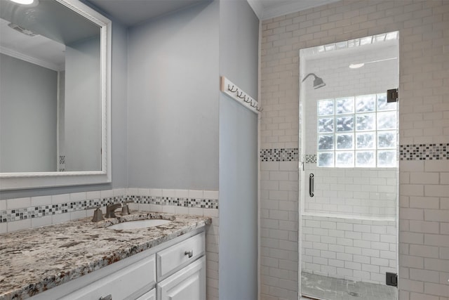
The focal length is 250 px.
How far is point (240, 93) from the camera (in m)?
2.014
